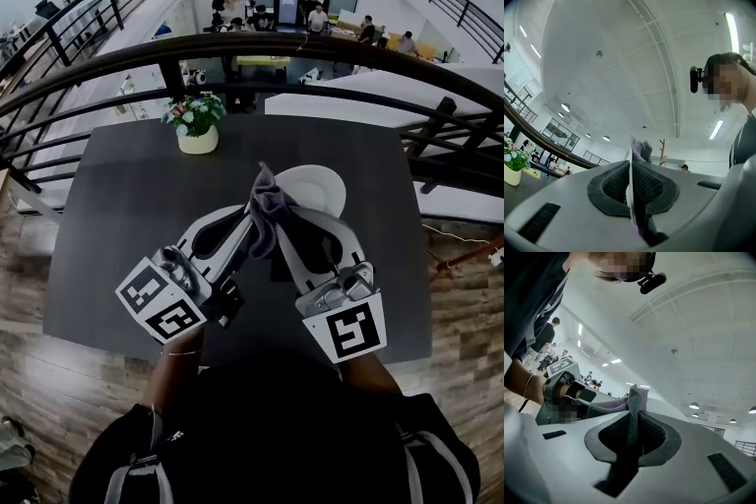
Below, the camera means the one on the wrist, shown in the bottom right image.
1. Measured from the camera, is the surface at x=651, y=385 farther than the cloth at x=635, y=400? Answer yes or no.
Yes.
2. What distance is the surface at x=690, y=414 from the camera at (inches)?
188.0 inches.
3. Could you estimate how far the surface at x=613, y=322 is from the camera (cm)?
182.1 centimeters.
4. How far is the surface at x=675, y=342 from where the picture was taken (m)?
2.187 meters.
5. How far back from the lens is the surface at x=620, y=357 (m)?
2.164 meters.
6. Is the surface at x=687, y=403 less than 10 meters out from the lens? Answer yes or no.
Yes.
